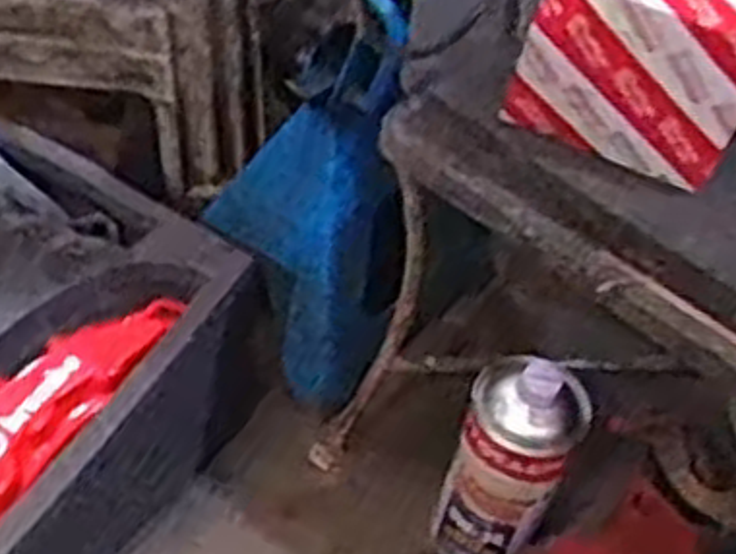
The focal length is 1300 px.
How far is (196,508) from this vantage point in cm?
103.8

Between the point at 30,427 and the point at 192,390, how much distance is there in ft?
0.654

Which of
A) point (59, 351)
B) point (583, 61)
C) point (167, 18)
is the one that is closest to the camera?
point (583, 61)

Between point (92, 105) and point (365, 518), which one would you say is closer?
point (365, 518)

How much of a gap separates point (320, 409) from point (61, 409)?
0.285 meters

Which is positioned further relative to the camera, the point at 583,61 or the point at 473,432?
the point at 473,432

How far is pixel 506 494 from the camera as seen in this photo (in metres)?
0.971

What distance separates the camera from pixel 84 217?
1043 millimetres

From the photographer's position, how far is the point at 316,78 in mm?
981

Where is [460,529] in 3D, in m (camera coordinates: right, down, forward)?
(0.071, 0.197, 1.019)

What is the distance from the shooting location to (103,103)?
4.082 feet

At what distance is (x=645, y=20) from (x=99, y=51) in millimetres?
524

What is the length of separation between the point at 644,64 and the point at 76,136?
2.335 feet

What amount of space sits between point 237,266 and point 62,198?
0.196m

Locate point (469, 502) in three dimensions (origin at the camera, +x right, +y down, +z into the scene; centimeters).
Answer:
(7.7, 17.1, 99.3)

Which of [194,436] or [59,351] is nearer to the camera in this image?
[59,351]

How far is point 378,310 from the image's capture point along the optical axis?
111.1 cm

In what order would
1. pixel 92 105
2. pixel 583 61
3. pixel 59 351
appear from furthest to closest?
pixel 92 105
pixel 59 351
pixel 583 61

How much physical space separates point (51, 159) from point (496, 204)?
427 millimetres

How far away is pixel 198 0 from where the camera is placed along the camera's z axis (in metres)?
1.053

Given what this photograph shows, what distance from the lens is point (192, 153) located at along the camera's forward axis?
1.160 metres

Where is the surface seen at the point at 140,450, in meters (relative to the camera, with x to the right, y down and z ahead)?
(-0.181, 0.138, 1.025)

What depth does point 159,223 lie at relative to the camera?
0.985 m
